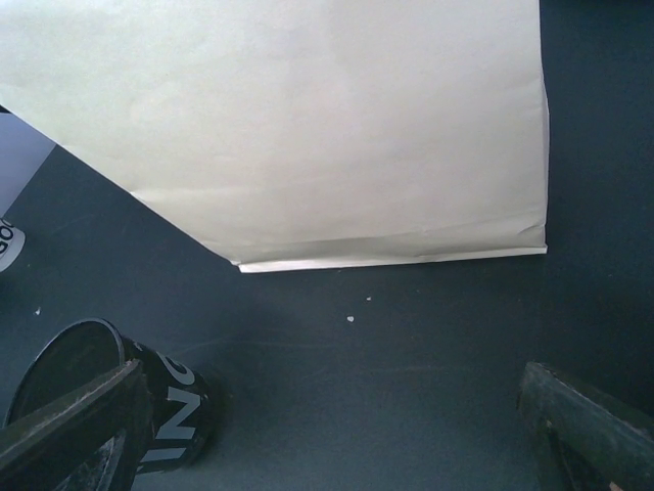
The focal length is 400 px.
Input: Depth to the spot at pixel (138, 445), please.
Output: 0.090 m
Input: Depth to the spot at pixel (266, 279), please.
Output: 0.306 m
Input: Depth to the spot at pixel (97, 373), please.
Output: 0.254 m
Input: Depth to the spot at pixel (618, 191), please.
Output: 0.221 m
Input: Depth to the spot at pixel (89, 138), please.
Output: 0.183 m
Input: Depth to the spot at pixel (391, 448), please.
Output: 0.213 m
